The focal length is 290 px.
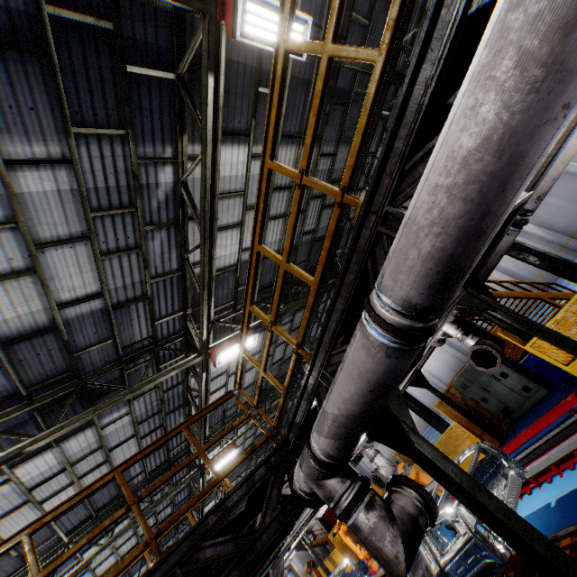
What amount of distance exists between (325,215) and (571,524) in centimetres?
1013

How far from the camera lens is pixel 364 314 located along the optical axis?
7.30 feet

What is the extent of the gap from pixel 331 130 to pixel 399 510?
953 cm

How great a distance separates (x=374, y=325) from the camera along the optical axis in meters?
2.10

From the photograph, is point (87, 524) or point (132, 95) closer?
point (132, 95)

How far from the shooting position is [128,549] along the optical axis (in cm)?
1441

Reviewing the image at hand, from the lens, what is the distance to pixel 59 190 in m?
4.96

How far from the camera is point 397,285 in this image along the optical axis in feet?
6.07

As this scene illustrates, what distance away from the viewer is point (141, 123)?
5336 mm

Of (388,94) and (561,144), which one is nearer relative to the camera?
(561,144)

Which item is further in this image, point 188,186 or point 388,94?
point 388,94

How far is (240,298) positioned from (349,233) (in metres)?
6.48

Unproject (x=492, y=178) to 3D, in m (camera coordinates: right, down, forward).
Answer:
(0.97, -0.52, 1.37)

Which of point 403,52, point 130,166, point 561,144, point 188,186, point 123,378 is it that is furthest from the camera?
point 403,52

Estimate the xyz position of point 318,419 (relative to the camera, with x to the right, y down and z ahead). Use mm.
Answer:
(315, 1369, 3010)

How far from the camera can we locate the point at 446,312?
5.00 metres

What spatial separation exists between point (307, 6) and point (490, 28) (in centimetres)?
734

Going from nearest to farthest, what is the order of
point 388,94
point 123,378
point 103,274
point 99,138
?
point 99,138, point 103,274, point 123,378, point 388,94

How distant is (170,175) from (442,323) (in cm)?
672

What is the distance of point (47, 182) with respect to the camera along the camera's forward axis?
4.80m

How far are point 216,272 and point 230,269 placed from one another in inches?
19.6

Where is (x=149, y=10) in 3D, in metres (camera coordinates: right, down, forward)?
(-2.22, -4.43, 4.60)

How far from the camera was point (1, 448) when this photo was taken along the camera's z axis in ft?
21.9
